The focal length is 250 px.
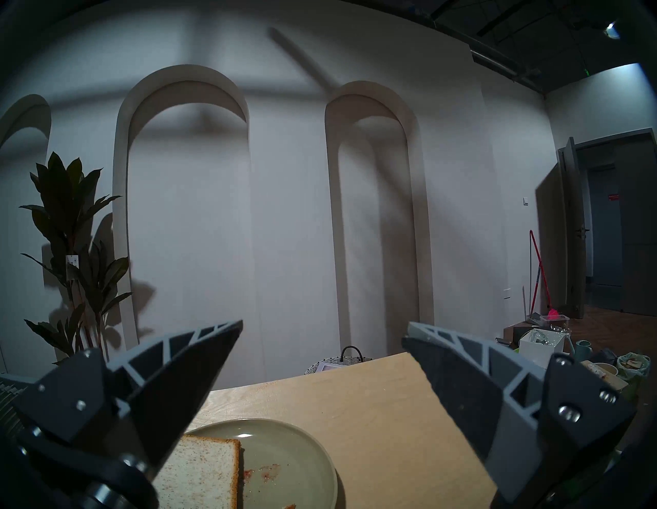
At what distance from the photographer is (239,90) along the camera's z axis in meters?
1.45

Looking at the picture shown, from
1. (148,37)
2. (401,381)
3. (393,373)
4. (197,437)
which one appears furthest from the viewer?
(148,37)

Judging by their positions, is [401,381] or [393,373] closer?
[401,381]

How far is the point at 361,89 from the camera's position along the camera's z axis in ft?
5.96

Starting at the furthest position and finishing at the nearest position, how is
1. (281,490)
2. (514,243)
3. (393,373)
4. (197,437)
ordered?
(514,243)
(393,373)
(197,437)
(281,490)

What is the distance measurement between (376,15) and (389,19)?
135 millimetres

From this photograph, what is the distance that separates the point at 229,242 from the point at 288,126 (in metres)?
0.84

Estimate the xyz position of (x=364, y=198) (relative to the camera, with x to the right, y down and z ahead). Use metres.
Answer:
(0.303, -0.444, 1.932)

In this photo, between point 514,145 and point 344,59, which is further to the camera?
point 514,145

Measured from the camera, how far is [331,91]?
5.391 feet

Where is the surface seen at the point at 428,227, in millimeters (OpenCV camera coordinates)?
(798, -210, 1891)

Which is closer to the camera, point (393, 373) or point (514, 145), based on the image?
point (393, 373)

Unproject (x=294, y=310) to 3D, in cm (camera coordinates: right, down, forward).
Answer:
(-19.3, 35.2, 157.2)

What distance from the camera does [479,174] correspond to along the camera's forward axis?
2.07 m

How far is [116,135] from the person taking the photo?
1230 millimetres

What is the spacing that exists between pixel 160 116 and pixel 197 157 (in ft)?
1.28

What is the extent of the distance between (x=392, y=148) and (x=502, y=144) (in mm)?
1548

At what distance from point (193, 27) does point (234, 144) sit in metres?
0.87

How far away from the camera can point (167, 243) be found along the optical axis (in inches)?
58.99

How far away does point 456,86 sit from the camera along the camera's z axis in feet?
6.64

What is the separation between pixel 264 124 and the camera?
4.930ft

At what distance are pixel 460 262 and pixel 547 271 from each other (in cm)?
183.2

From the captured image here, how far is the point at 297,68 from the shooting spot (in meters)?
1.56
